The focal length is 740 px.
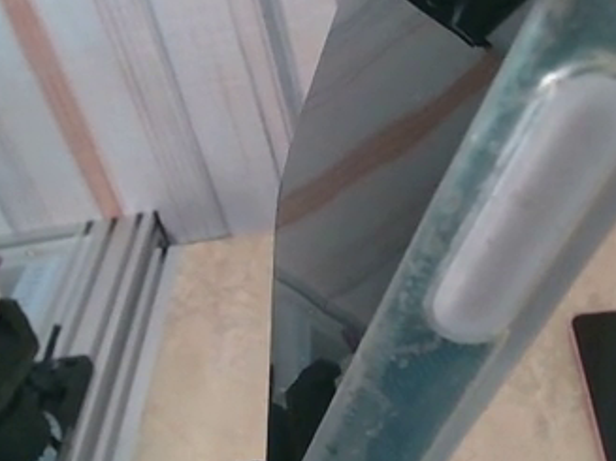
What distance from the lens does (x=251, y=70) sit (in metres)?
0.718

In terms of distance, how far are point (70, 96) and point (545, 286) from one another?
0.744 meters

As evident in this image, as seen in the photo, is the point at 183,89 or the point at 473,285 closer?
the point at 473,285

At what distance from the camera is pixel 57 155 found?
2.562ft

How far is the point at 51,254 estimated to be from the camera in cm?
79.3

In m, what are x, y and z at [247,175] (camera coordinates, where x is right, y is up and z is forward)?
(-0.064, 0.057, 0.790)

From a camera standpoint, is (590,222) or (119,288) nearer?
(590,222)

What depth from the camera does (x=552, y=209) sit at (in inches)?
1.98

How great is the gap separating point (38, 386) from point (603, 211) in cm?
60.8

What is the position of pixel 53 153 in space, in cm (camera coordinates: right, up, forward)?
(-26.7, 8.1, 78.1)

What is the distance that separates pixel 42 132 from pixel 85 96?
0.219 ft

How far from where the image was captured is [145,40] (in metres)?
0.702

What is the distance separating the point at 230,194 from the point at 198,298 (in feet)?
0.519

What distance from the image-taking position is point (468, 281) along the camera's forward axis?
5.5 centimetres

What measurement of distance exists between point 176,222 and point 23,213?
0.562 feet

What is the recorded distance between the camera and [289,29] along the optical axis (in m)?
0.691

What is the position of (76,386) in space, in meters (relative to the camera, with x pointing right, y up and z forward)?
(-0.194, -0.131, 0.616)

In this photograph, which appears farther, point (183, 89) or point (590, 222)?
point (183, 89)

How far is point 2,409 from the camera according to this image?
1.673 feet

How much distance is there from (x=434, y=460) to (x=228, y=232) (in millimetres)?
773

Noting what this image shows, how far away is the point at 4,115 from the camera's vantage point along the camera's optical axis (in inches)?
29.69
